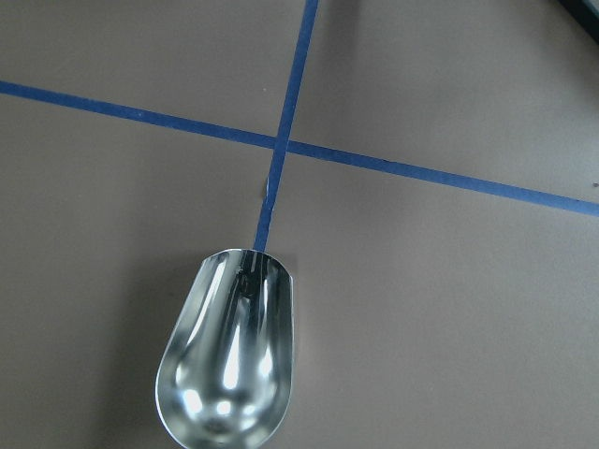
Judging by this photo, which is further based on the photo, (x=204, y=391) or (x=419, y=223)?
(x=419, y=223)

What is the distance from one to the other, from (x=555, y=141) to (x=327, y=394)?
0.278 m

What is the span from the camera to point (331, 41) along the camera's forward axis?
356 millimetres

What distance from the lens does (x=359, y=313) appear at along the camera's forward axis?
0.350 m

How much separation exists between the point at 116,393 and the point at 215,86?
0.858 ft

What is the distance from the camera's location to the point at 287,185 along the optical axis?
353 mm

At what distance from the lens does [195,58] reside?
0.355m

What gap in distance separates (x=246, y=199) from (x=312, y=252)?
0.068 meters

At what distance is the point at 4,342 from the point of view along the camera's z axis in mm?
349

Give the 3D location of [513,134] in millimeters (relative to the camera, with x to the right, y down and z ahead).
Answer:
(174, -73, 354)

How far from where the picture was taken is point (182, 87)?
1.163 feet

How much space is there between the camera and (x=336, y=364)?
0.349 m

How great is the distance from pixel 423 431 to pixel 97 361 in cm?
26.9

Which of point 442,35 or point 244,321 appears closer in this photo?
point 244,321

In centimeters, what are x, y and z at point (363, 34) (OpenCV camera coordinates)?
(5.2, -15.6, 35.6)

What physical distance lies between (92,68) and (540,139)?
37.2cm

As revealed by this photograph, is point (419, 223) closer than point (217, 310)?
No

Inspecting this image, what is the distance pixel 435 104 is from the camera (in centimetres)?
35.4

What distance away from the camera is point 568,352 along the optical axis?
0.350 meters

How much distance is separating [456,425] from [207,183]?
28.1cm

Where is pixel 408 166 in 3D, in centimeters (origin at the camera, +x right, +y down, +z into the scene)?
(8.8, -4.7, 35.3)
